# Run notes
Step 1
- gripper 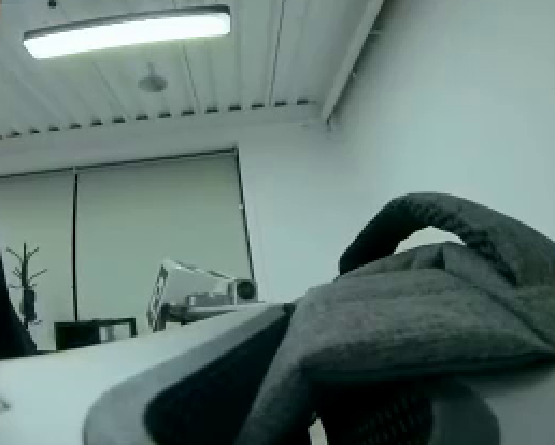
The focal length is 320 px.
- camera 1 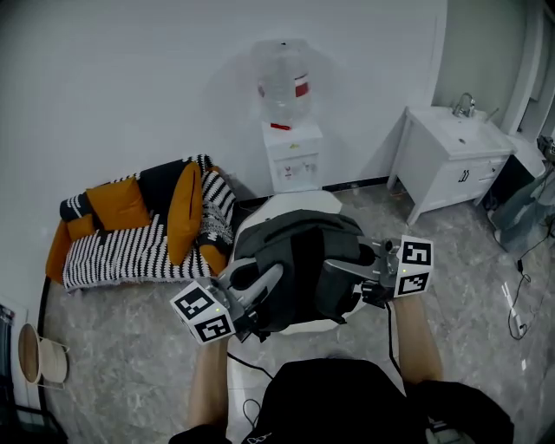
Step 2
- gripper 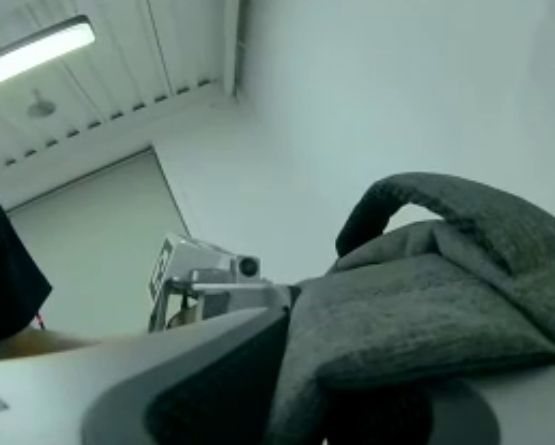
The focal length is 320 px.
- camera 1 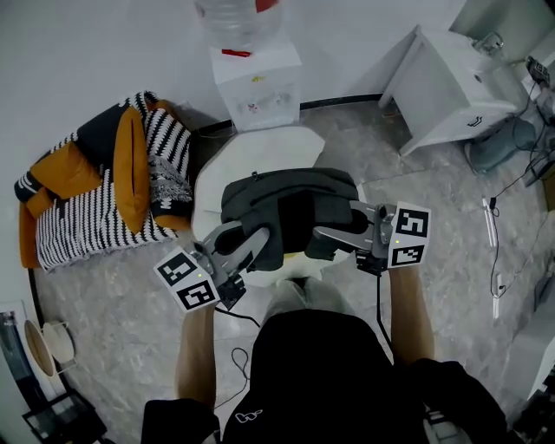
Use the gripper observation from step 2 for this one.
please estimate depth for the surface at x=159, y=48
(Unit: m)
Around 2.22 meters
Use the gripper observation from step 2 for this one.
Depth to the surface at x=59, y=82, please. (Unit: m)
Around 2.04 meters
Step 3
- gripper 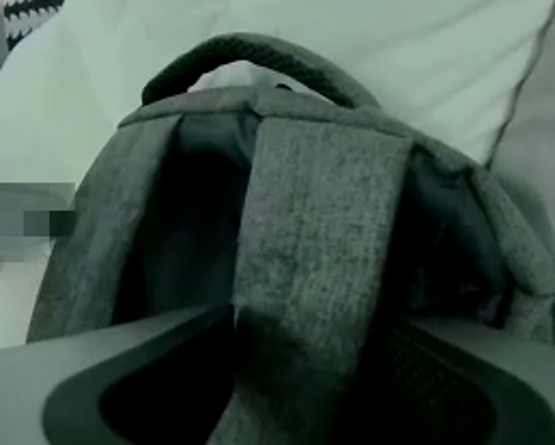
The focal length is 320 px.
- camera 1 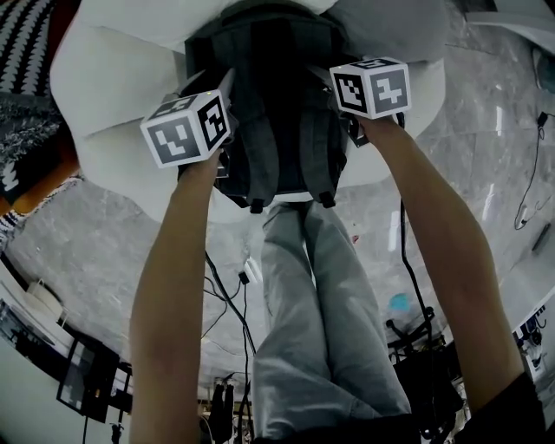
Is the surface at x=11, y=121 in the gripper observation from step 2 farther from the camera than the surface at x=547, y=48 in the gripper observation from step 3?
Yep
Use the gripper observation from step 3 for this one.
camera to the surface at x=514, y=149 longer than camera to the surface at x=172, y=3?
Nope
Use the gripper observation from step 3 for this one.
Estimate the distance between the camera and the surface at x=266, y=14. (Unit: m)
Around 0.15 meters
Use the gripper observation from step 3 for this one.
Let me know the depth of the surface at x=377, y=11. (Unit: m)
Around 0.12 meters
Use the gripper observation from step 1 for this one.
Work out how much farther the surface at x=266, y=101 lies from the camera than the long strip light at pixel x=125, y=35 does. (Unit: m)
Around 1.59 meters
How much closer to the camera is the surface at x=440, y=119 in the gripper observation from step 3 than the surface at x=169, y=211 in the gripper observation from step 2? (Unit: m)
2.83 meters
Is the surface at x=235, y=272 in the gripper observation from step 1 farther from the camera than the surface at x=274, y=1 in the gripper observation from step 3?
Yep
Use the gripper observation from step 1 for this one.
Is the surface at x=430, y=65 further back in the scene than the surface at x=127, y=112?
Nope
